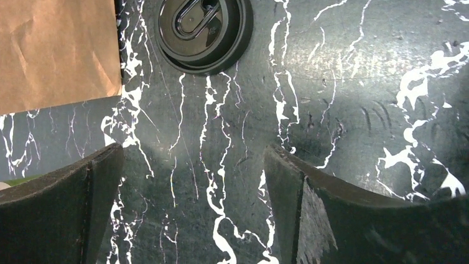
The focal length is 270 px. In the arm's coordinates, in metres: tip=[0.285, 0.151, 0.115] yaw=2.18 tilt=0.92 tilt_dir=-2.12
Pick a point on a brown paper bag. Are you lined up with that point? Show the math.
Brown paper bag: pixel (30, 50)
Where the gripper would land if lowered straight down: (248, 131)
Error right in the picture ≈ -0.140 m
Error up in the picture ≈ 0.066 m
Picture right, in the arm's axes = (cos(yaw), sin(yaw)) = (cos(2.18), sin(2.18)) = (-0.572, 0.820)
Picture up, in the arm's axes = (-sin(yaw), cos(yaw)) = (-0.820, -0.572)
Move = error right * picture right + error up * picture up = -0.140 * (-0.572, 0.820) + 0.066 * (-0.820, -0.572) = (0.026, -0.153) m
Goal = tip + move = (0.285, 0.151) + (0.026, -0.153) = (0.311, -0.002) m
Distance to move = sqrt(0.026^2 + (-0.153)^2) = 0.155 m
Lined up (within 0.02 m)? 0.155 >= 0.02, so no
